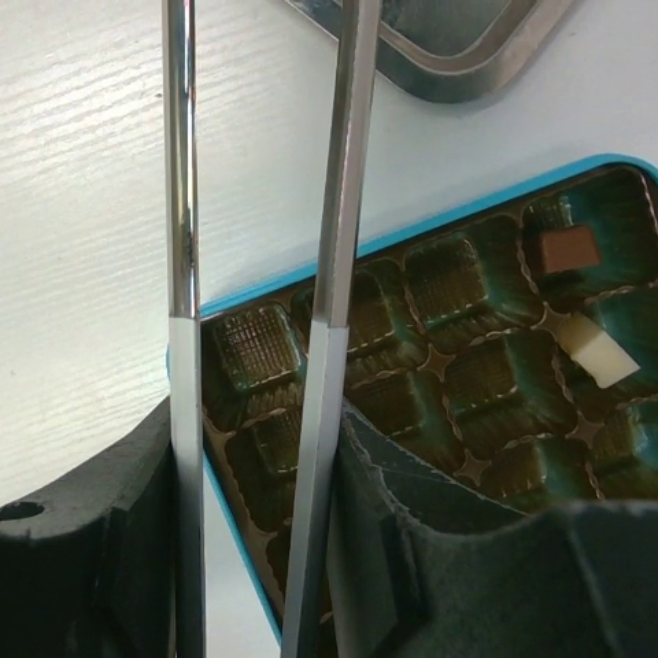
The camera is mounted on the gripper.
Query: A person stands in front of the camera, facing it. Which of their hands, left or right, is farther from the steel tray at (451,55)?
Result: right
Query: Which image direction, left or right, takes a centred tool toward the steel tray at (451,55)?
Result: right
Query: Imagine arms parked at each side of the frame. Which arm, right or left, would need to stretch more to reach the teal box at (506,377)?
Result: left
